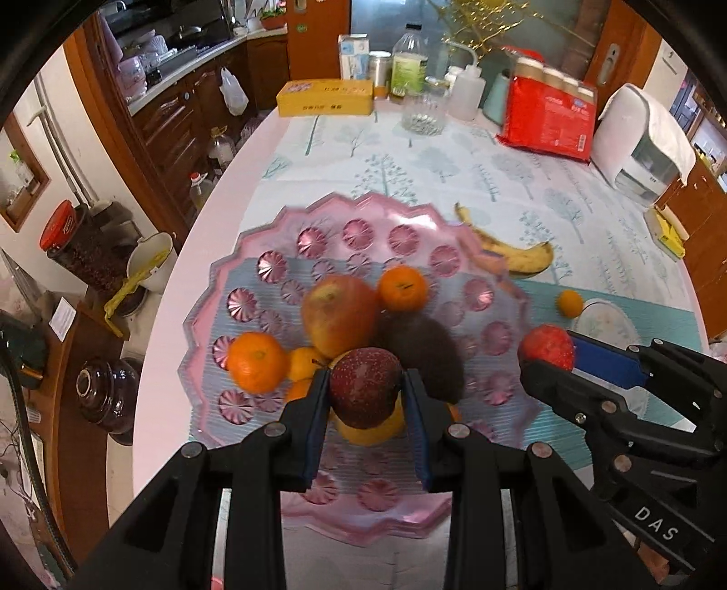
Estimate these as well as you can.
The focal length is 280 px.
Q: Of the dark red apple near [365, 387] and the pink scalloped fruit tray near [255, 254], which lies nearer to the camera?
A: The dark red apple.
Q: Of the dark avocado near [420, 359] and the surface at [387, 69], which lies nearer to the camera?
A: The dark avocado near [420, 359].
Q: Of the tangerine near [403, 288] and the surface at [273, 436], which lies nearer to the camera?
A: The surface at [273, 436].
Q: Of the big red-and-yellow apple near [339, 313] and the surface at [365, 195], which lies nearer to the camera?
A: The big red-and-yellow apple near [339, 313].
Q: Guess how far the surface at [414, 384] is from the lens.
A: 4.1 inches.
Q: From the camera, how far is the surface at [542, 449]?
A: 2.5 inches.
